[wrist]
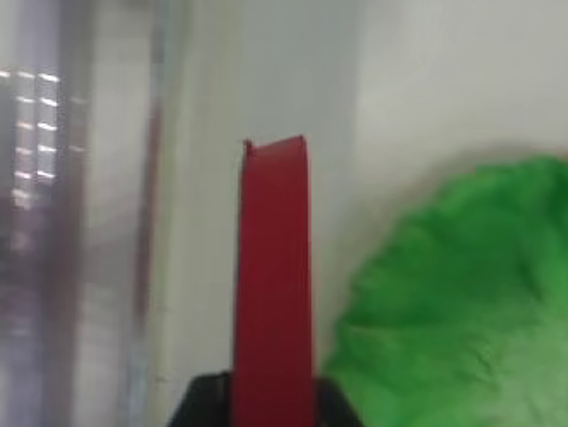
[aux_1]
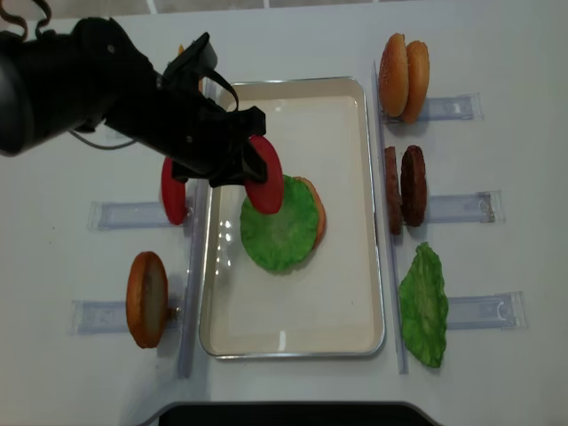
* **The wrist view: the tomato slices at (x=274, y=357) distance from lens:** 10.2 cm
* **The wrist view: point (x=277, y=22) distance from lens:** 21.4 cm
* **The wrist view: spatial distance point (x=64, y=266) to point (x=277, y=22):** 8.3 cm
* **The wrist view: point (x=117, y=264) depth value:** 21.6 cm
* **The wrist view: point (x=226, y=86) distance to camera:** 21.5 cm
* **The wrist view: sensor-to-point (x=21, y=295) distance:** 21.3 cm
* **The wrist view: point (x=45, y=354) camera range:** 21.7 cm
